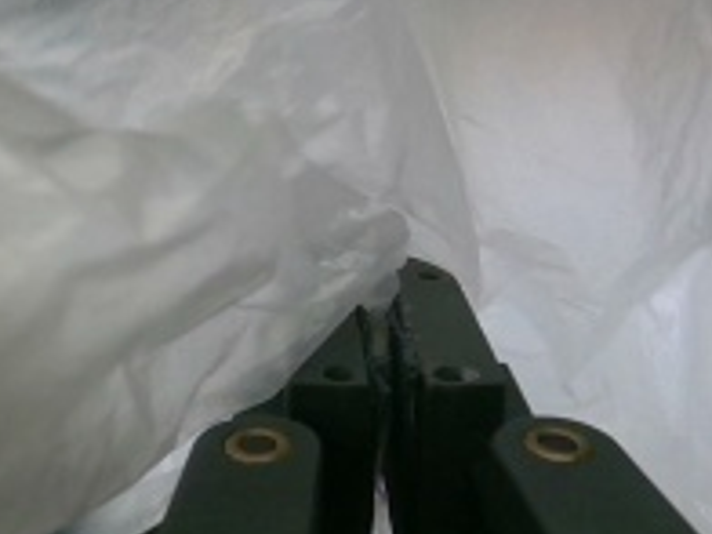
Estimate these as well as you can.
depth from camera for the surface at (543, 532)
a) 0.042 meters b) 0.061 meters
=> b
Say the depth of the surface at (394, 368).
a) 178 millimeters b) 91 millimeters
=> b
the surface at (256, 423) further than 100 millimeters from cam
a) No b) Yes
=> a
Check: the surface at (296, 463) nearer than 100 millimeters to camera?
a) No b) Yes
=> b
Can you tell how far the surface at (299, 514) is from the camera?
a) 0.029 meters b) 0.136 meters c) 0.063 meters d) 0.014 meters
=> c
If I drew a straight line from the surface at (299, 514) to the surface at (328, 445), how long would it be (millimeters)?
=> 19 millimeters
